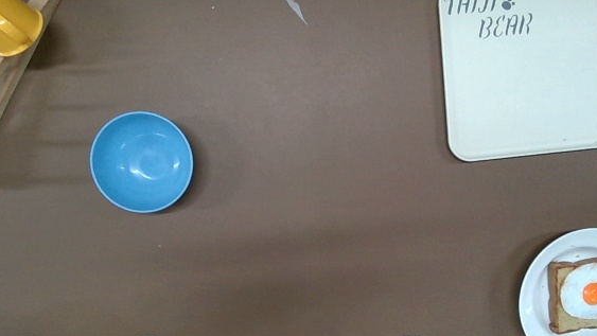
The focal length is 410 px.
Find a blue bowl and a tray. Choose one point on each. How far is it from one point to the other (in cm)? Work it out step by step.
Blue bowl: at (140, 154), depth ~ 57.4 cm
Tray: at (543, 48), depth ~ 60.5 cm
Offset in the image plane ~ 60.6 cm
Depth offset = 60.5 - 57.4 = 3.1 cm
Straight-line distance = sqrt(offset in the image plane**2 + depth offset**2) = sqrt(60.6**2 + 3.1**2) = 60.7 cm
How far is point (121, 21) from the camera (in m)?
0.572
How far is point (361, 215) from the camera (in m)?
0.614
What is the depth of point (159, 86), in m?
0.583
